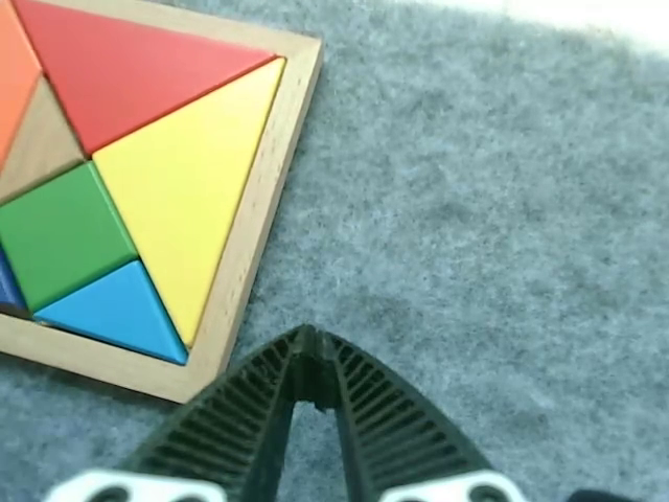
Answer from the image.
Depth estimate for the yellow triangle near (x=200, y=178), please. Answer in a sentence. I'd estimate 5.5 in.
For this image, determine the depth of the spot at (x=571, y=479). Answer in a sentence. That's 5.1 in.
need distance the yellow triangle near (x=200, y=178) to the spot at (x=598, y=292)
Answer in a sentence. My estimate is 4.8 in.
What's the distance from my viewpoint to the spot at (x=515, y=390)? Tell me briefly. 5.3 in or so.
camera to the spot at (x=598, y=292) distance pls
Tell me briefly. Around 5.5 in.
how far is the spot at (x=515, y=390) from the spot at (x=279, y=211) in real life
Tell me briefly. approx 3.4 in
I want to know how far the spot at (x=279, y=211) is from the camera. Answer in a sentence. The camera is 5.8 in from the spot at (x=279, y=211).
